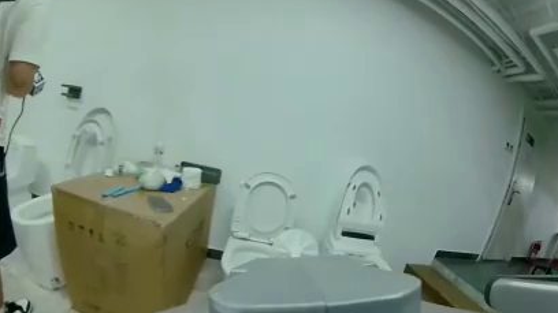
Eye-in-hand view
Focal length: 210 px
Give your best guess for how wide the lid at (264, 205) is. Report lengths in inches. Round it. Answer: About 13 in.
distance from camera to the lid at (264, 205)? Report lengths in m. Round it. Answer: Depth: 1.19 m.
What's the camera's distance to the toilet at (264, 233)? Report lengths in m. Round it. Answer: It's roughly 1.20 m from the lens.
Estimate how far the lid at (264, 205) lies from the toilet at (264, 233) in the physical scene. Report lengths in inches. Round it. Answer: About 6 in.
